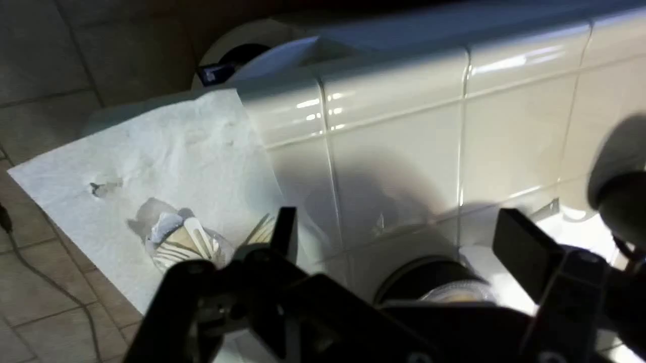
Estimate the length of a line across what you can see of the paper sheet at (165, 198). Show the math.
True size ≈ 17.3 cm
Edge pixels: (74, 241), (265, 152)
Size in the image = √((265 - 74)² + (241 - 152)²) = 211 px
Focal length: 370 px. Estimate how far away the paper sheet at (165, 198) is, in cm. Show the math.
Depth = focal length · true size / size in the image = 370 · 17.3 / 211 = 30.3 cm
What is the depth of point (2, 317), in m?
1.31
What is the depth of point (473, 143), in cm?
42.0
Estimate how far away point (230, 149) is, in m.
0.32
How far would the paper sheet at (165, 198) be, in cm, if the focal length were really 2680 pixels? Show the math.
Depth = focal length · true size / size in the image = 2680 · 17.3 / 211 = 219.7 cm
